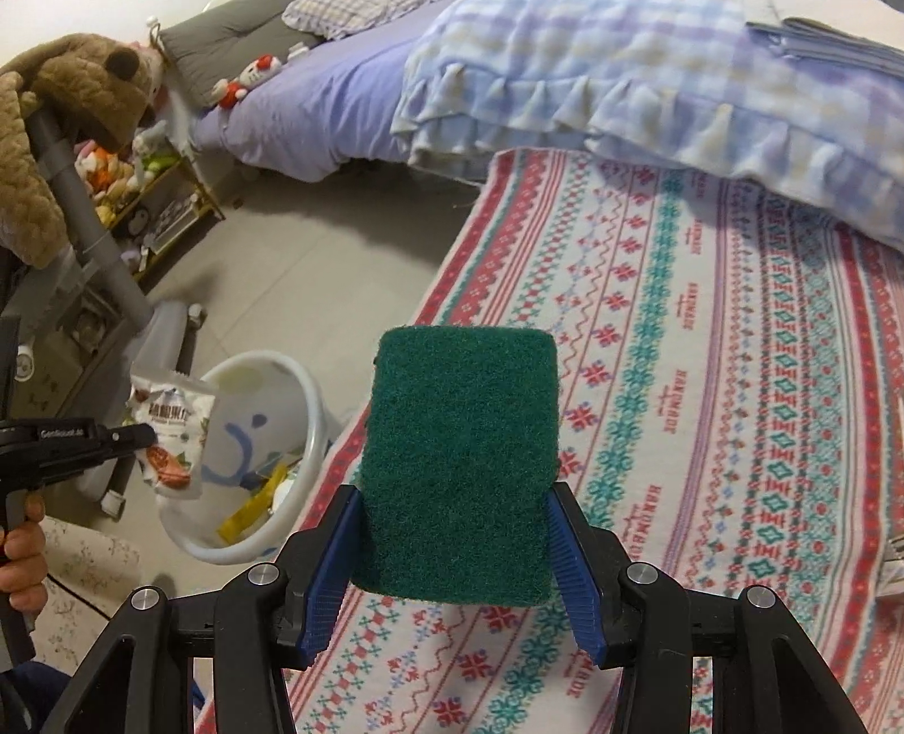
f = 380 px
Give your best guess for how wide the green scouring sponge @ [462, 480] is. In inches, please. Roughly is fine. 2
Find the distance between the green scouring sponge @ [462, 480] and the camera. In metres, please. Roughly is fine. 0.11
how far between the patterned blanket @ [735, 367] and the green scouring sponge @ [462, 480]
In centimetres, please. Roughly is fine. 20
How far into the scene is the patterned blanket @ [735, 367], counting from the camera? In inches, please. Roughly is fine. 7
